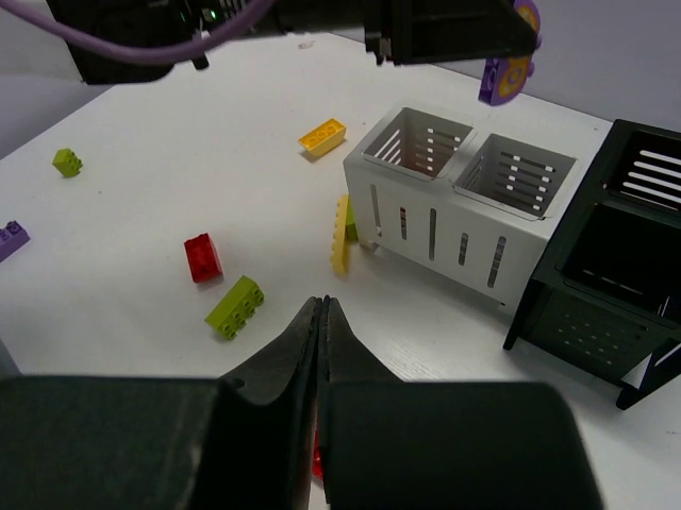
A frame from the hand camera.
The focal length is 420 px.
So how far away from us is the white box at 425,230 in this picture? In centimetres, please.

38.7

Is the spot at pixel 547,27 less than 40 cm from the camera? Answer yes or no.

No.

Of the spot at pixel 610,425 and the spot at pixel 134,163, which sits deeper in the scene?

spot at pixel 134,163

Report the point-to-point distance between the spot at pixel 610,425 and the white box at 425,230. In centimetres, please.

22.6

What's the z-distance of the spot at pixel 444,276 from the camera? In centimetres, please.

44.8

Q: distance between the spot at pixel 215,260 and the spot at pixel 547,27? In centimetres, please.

49.8

